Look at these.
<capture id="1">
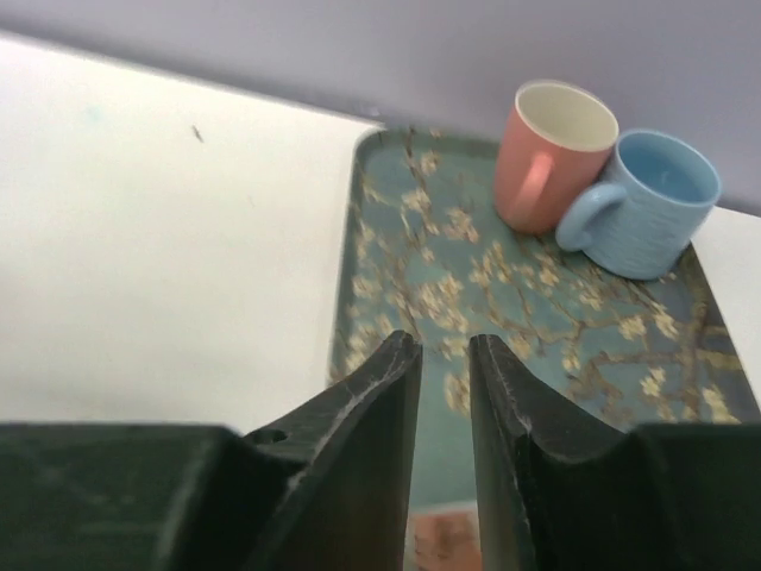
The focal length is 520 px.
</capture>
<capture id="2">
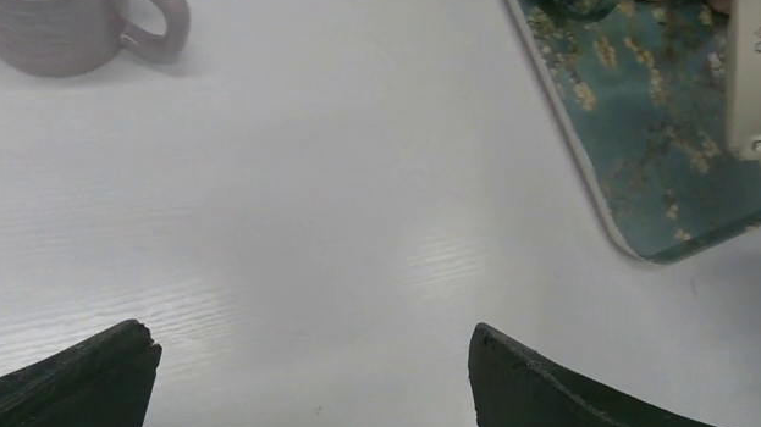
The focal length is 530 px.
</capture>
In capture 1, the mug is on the right.
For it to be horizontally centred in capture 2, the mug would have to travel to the right.
